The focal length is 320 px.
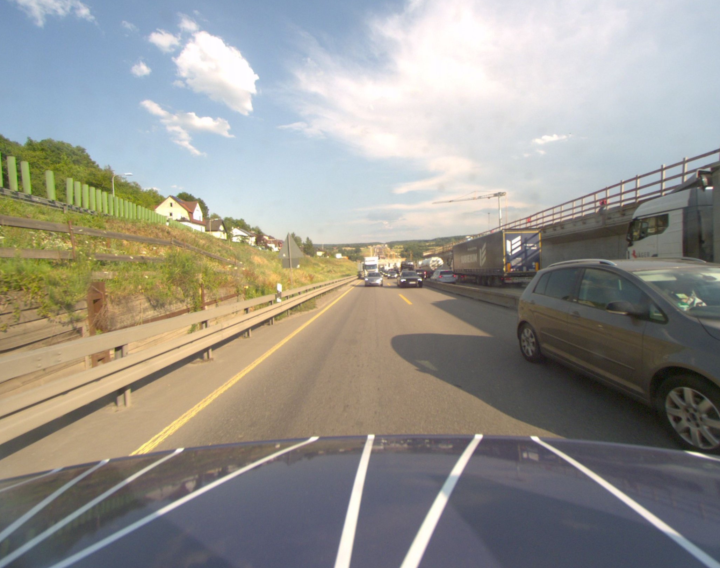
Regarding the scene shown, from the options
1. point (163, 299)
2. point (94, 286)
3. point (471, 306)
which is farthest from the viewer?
point (471, 306)

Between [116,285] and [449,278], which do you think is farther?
[449,278]

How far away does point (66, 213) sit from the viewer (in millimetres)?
13077

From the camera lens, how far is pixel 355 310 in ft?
43.8

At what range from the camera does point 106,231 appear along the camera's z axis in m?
14.1

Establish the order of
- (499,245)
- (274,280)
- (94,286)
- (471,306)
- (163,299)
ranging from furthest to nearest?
(499,245), (274,280), (471,306), (163,299), (94,286)

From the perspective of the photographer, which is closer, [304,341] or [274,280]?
[304,341]

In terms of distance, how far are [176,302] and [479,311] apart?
9577mm

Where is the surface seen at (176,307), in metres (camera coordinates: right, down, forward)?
(-4.36, 0.56, 7.79)

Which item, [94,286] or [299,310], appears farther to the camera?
[299,310]

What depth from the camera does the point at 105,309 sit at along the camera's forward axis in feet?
19.4

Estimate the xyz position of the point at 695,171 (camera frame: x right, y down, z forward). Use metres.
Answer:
(15.84, -5.29, 14.27)

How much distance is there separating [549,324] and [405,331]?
4584 mm

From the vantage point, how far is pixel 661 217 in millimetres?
9257

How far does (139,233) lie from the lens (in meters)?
15.5

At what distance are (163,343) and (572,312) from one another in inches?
215

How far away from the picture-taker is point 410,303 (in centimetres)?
1503

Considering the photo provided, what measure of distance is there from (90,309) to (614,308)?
807 cm

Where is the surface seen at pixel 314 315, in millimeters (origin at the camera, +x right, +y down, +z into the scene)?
(-1725, 1207, 12513)

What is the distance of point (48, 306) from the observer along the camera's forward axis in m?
4.81

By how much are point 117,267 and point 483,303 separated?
12.9 metres

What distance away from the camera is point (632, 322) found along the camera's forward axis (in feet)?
11.2

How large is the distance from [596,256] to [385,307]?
61.1 ft
